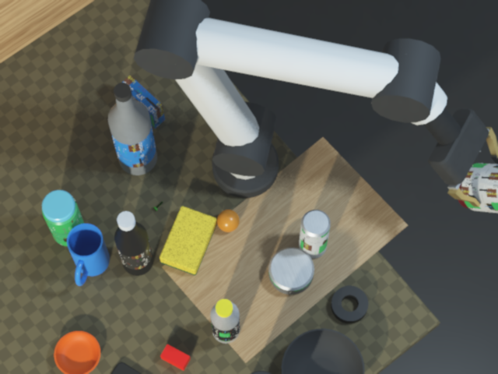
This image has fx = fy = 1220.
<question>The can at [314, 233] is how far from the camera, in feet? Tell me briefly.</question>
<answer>That's 7.2 feet.</answer>
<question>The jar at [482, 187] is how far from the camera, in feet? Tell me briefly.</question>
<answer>That's 7.1 feet.</answer>
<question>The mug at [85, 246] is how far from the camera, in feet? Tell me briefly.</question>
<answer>That's 7.7 feet.</answer>
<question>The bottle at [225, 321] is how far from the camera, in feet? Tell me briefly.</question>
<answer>That's 7.1 feet.</answer>
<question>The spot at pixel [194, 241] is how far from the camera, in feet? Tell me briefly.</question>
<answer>That's 7.6 feet.</answer>
